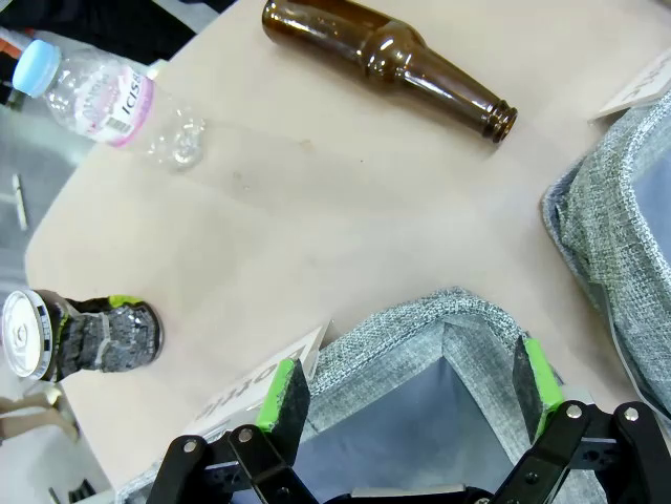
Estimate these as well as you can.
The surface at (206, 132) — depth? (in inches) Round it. 12
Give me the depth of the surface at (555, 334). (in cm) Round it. 21
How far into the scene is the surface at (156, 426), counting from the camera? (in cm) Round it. 29
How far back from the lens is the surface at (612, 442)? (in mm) 73
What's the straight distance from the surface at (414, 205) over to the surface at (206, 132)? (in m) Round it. 0.19
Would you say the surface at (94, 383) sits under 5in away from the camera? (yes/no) no
